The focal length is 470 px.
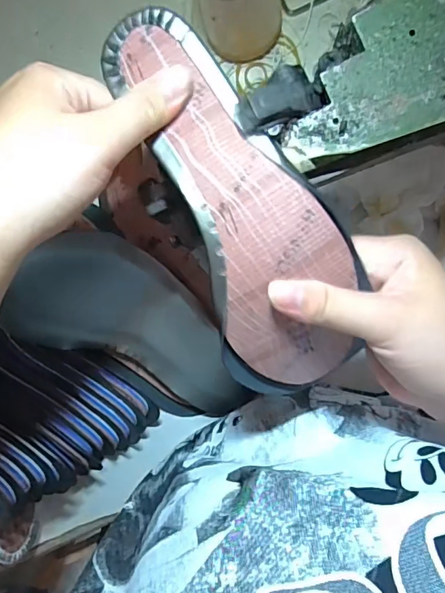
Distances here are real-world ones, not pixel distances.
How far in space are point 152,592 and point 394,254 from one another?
0.20 m

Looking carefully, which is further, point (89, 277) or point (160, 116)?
point (89, 277)

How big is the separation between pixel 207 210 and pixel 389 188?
8.56 inches

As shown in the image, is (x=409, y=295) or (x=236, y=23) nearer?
(x=409, y=295)

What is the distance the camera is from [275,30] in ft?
1.28

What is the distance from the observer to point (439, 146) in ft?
1.27

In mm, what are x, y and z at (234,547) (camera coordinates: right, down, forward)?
(5, 113, 210)

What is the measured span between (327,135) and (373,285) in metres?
0.08

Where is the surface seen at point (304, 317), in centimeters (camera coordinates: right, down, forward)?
(4.1, 1.1, 23.5)

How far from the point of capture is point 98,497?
444 millimetres

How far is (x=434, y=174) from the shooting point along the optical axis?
1.277ft

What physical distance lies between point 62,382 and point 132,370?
5.8 cm

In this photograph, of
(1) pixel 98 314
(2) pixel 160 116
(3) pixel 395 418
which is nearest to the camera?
(2) pixel 160 116

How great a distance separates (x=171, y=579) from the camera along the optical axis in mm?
216

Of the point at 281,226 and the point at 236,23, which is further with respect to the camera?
the point at 236,23

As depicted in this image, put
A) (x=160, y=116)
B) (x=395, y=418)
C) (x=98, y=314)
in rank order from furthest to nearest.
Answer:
(x=98, y=314), (x=395, y=418), (x=160, y=116)

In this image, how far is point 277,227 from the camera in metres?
0.23

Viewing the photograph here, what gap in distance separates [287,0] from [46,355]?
36.2cm

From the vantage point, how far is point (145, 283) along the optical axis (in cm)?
38.0

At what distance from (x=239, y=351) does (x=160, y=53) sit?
159 mm

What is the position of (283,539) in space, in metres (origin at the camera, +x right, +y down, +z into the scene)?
(0.028, 0.112, 0.216)

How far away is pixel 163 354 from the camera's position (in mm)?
406

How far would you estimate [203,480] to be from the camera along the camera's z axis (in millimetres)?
282
